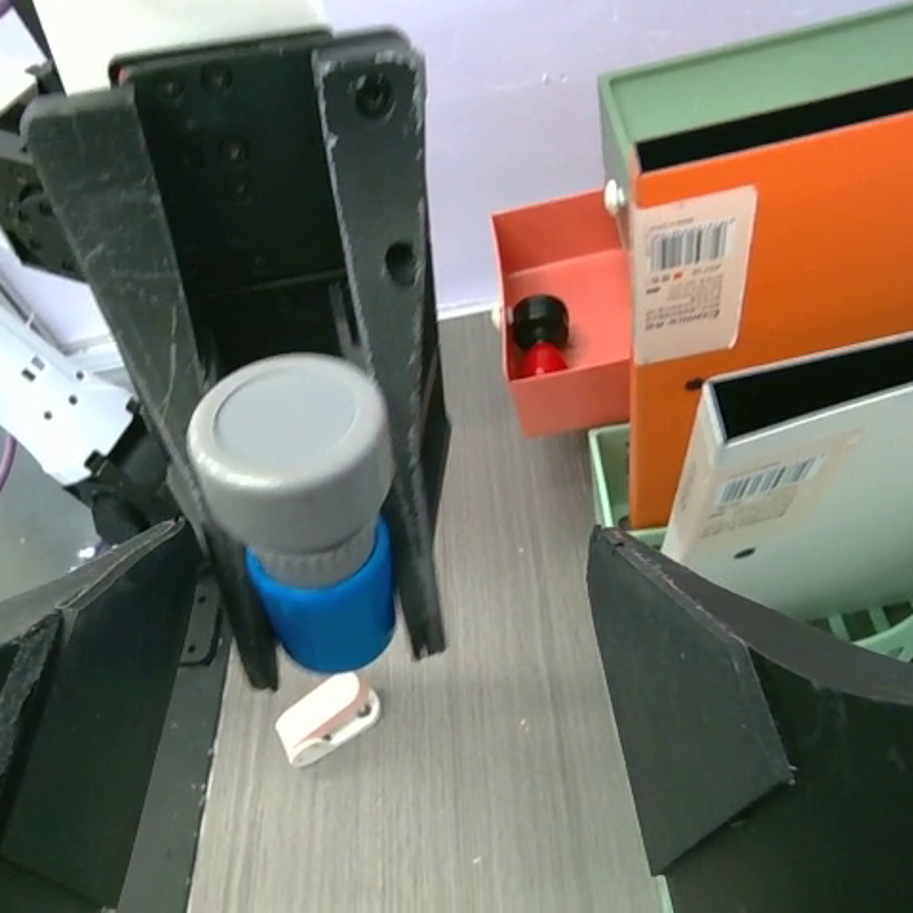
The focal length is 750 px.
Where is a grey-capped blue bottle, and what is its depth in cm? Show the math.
Position in the image: (290, 436)
Opposite edges: (238, 538), (389, 487)
Span in the image = √((389 - 238)² + (538 - 487)²) = 159 px
Actual span ≈ 2.6 cm
Distance from the camera = focal length · actual span / span in the image = 750 · 2.6 / 159 = 12.3 cm
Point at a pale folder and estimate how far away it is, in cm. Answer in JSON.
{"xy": [843, 484], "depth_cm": 23.2}
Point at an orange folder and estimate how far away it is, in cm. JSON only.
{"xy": [877, 236], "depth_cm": 26.2}
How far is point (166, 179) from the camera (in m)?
0.152
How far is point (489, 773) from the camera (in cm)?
44.2
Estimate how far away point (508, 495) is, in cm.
56.5
